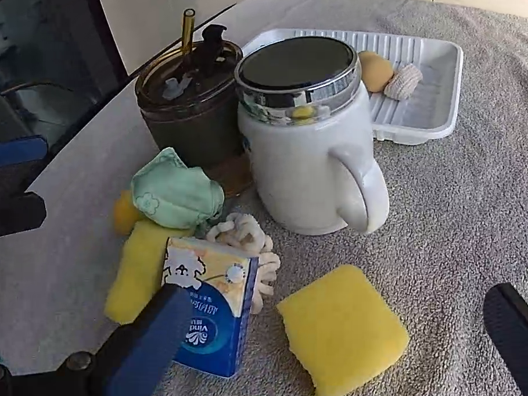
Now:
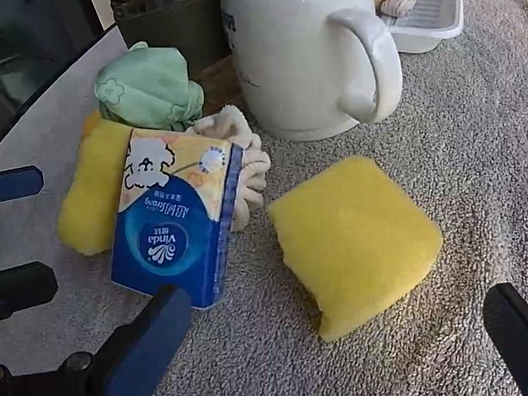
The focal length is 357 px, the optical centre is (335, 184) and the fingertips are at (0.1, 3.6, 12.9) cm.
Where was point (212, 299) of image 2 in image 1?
[234, 370]
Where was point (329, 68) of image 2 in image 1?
[329, 188]
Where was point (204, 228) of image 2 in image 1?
[230, 322]
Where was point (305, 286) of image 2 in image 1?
[303, 365]
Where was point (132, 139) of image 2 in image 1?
[168, 247]
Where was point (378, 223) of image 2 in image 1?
[360, 322]
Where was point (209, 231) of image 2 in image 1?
[234, 324]
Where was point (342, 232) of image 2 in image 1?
[332, 327]
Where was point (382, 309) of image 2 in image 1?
[361, 384]
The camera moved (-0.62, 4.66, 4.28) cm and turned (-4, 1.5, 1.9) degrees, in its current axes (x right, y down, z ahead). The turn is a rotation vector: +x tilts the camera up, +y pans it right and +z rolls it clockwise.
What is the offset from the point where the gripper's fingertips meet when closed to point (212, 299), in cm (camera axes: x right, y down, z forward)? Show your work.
Same point in image 1: (234, 370)
Lens distortion: too large to triangulate
Depth ~ 14.3 cm
Right of the camera ~ -5.3 cm
Down from the camera ~ 5.0 cm
Offset = (right, down, depth) - fingertips = (-5.3, 5.0, 14.3) - (0.1, 3.6, 12.9) = (-5.4, 1.4, 1.4) cm
Would the fingertips close on that exact spot? no
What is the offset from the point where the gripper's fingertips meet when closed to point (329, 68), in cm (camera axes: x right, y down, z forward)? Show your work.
Same point in image 1: (329, 188)
Lens distortion: small
Corrected for the turn = (329, 188) rotated by (4, -1.5, -1.9) degrees = (319, 163)
Parallax in y = 163 - 68 = 95 px
Pixels from centre = 163 - 184 = -21 px
Depth = (focal length * move down - pixels from centre * move ahead) / parallax = (357 * 4.66 - (-21) * 4.28) / 95 = (1663.62 - (-89.88)) / 95 = 1753.5 / 95 = 18.5 cm
Right of the camera ~ -0.4 cm
Down from the camera ~ -6.2 cm
Offset = (right, down, depth) - fingertips = (-0.4, -6.2, 18.5) - (0.1, 3.6, 12.9) = (-0.5, -9.8, 5.6) cm
Would the fingertips close on that exact spot? no
